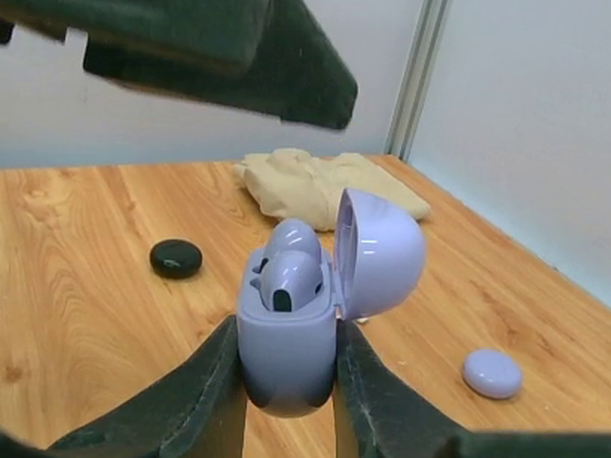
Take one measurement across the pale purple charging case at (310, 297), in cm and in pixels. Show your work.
True span ≈ 4.7 cm
Edges: (245, 381), (387, 201)
Span in the image = √((387 - 245)² + (381 - 201)²) = 229 px
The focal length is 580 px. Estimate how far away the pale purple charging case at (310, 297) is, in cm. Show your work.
Depth = focal length · true span / span in the image = 580 · 4.7 / 229 = 11.9 cm
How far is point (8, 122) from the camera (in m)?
0.666
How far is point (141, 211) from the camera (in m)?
0.638
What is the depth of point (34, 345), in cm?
43.7
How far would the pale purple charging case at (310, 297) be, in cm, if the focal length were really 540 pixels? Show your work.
Depth = focal length · true span / span in the image = 540 · 4.7 / 229 = 11.1 cm
